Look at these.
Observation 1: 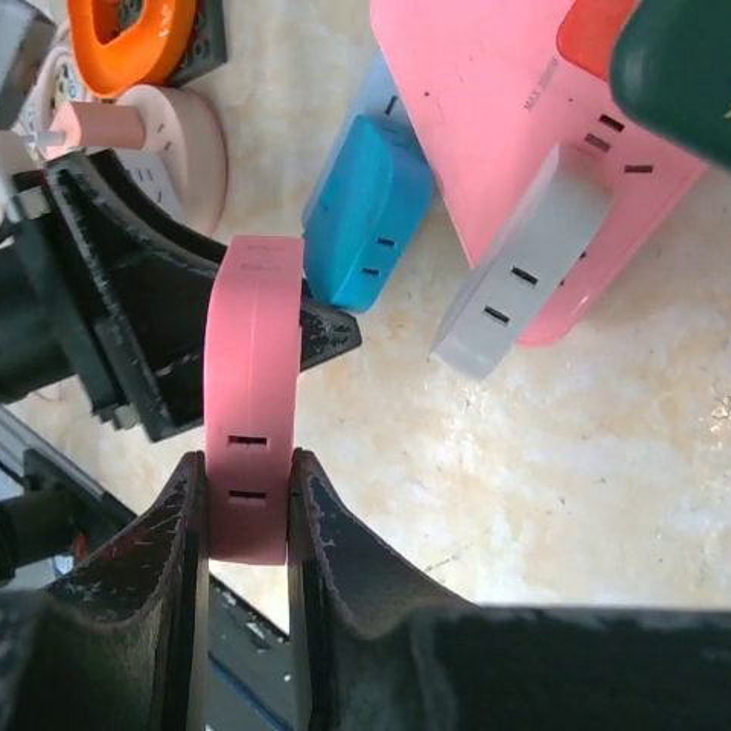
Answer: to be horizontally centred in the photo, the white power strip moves left.
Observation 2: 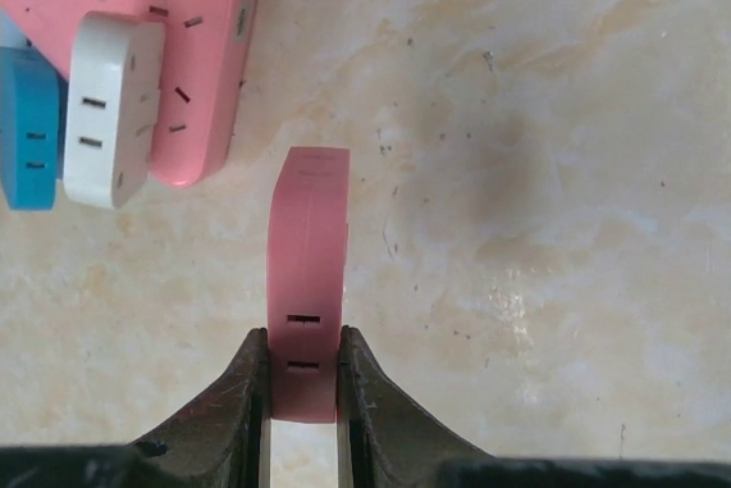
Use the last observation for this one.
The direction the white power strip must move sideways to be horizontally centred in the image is right.
